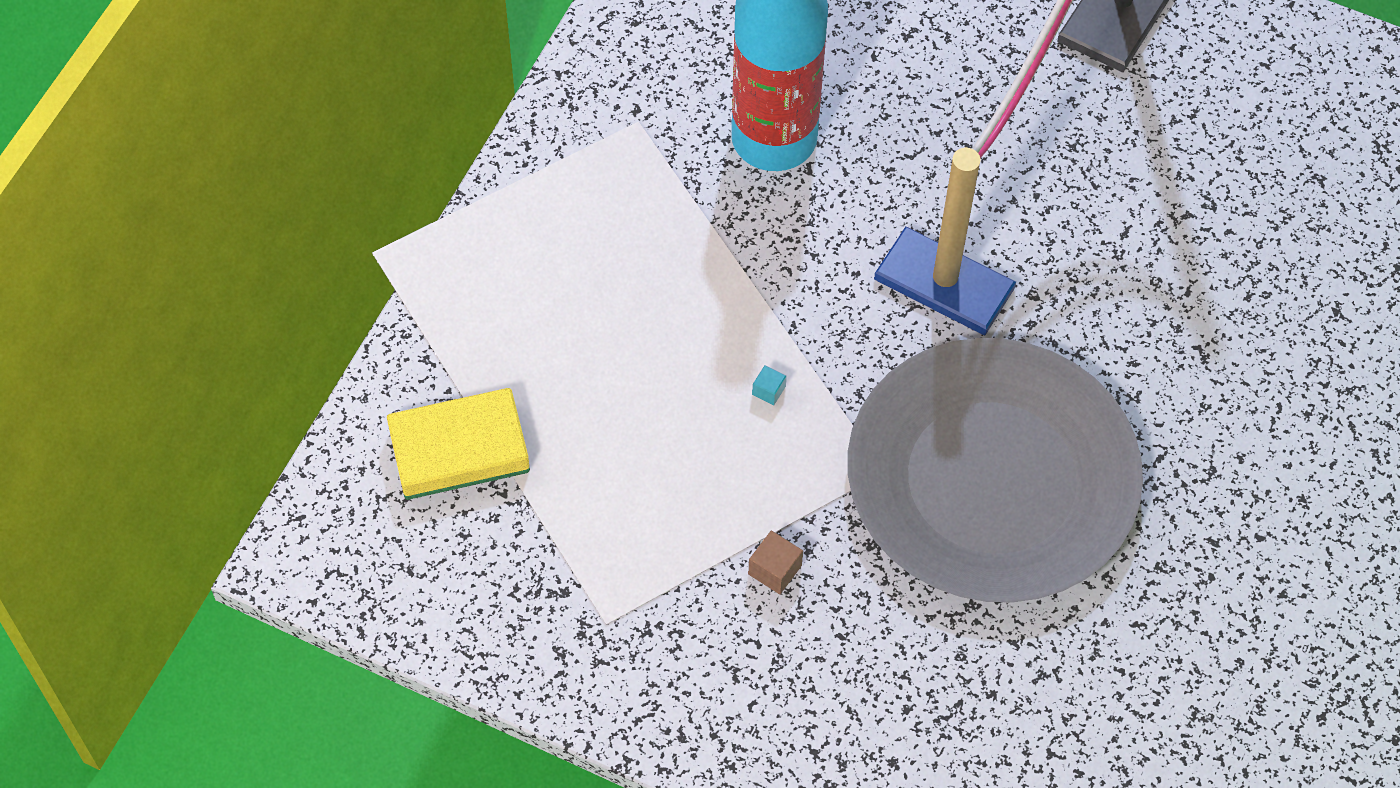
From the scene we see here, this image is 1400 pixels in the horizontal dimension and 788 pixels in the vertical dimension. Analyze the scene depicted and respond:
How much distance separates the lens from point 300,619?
2042mm

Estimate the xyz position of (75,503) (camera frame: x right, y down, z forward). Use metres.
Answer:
(-0.584, 0.102, 2.408)

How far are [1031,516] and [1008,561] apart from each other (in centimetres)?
4.7

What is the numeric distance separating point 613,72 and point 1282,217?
60.0cm

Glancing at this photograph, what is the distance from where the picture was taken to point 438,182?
300.9 cm

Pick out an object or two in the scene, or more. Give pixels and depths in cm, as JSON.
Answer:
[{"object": "cube", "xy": [775, 562], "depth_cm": 203.4}, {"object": "plate", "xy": [995, 470], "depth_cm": 210.2}]

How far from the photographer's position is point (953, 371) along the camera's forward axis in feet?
6.999

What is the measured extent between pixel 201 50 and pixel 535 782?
0.890 metres

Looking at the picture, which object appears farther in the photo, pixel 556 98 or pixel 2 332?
pixel 556 98

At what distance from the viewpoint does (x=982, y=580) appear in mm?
2044

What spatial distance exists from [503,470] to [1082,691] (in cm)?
49.5

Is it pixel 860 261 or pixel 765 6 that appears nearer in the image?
pixel 765 6

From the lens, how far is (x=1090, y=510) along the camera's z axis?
2080 mm

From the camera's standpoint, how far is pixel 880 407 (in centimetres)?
211.2

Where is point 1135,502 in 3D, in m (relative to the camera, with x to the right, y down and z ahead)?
(0.350, 0.087, 2.069)

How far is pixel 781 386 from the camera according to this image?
6.970 feet

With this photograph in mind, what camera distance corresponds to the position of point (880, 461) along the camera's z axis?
2.096 metres
